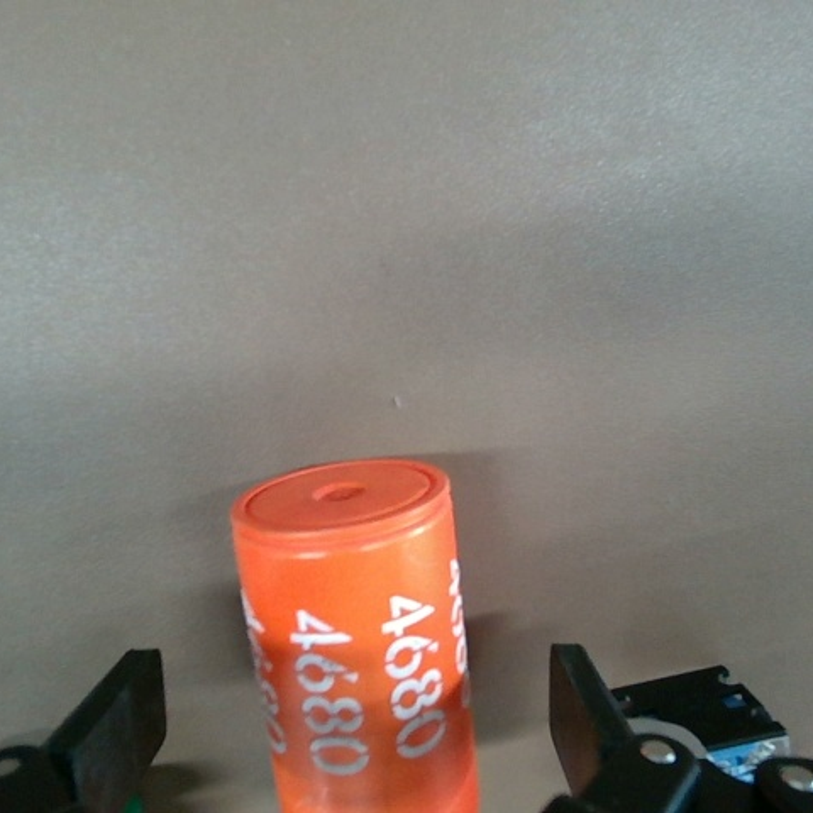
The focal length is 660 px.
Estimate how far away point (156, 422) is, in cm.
15.6
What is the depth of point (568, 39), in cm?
14.3
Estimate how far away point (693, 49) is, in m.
0.14
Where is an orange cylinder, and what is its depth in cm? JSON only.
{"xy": [346, 546], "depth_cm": 12.2}
